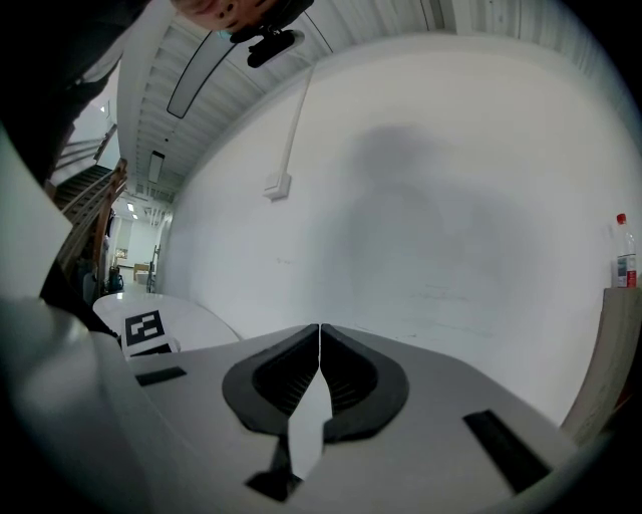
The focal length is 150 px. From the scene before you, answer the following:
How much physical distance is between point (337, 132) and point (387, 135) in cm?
17.4

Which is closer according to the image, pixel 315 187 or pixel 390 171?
pixel 390 171

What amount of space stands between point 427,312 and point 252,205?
2.274 feet

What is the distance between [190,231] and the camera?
114.1 cm

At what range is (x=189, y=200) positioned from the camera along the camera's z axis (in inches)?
56.82

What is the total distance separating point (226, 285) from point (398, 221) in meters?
0.723

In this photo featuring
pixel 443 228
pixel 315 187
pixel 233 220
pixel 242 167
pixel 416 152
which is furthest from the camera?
pixel 242 167

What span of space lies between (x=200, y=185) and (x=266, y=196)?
1400 millimetres

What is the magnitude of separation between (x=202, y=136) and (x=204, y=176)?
91.4 cm

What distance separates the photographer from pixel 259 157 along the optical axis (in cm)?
65.4

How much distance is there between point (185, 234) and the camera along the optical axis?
125.5 cm

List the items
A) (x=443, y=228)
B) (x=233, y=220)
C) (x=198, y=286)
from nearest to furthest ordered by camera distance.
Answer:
(x=443, y=228) < (x=233, y=220) < (x=198, y=286)

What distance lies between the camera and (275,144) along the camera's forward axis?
0.601 m

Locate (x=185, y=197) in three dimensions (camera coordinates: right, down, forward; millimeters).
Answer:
(-1998, -825, 1700)

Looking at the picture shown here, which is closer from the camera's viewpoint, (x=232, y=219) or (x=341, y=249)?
(x=341, y=249)

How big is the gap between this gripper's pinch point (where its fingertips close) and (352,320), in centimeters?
25.5

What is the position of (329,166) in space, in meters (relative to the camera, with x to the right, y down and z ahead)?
(0.023, -0.263, 0.420)

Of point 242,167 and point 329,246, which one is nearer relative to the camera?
point 329,246

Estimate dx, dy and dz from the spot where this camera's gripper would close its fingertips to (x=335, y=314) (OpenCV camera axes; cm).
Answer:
(4.0, 9.4, 24.3)

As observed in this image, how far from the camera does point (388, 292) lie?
0.977ft

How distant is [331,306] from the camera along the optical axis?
35.8 centimetres

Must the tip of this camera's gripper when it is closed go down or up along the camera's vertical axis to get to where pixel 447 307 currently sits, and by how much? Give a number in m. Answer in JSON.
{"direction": "down", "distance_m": 0.051}

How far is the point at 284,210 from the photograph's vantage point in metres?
0.488

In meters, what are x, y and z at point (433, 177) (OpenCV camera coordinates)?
(0.252, -0.172, 0.274)

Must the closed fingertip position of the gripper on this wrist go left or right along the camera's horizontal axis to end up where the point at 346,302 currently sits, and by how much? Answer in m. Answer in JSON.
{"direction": "right", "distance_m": 0.065}

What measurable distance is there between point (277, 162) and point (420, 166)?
0.525 meters

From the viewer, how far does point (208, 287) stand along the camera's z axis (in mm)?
743
